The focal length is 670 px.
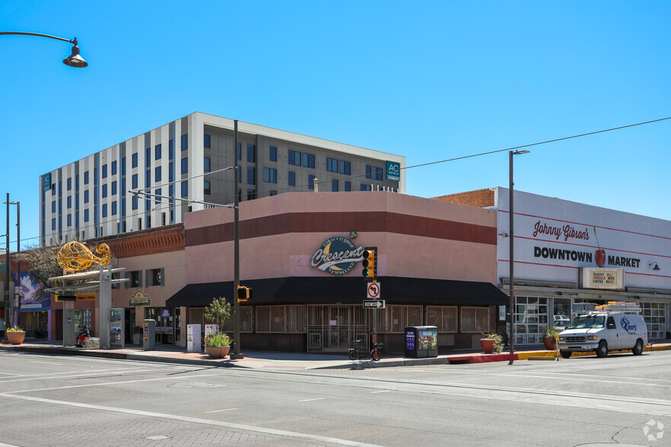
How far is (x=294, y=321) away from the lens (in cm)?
3080

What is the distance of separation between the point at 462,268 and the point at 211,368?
1542 centimetres

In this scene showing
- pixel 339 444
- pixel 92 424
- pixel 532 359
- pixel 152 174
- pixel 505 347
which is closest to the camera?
pixel 339 444

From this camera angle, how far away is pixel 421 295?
102 ft

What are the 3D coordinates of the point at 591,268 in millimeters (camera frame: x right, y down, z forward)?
(15993, 2828, 42031)

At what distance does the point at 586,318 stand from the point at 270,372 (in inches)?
672

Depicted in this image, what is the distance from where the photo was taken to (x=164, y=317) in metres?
39.5

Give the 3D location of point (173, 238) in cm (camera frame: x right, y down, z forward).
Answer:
(-933, 86, 3884)

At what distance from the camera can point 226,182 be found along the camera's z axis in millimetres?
72312

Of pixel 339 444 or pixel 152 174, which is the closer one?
pixel 339 444

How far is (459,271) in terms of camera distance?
34.5 meters

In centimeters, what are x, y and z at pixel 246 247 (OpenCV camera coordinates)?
(-447, 121, 3397)

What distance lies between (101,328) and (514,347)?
72.9ft

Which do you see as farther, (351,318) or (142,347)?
(142,347)

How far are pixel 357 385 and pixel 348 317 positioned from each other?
13.3 m

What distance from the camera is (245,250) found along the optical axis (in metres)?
34.1

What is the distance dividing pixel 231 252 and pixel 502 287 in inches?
578

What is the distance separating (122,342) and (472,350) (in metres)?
18.3

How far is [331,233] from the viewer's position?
3127 cm

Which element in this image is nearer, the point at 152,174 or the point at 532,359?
the point at 532,359

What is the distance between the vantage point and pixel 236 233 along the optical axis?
27656 millimetres

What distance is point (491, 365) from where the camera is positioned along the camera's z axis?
2625 cm

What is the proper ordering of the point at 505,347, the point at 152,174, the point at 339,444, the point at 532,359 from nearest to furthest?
the point at 339,444, the point at 532,359, the point at 505,347, the point at 152,174
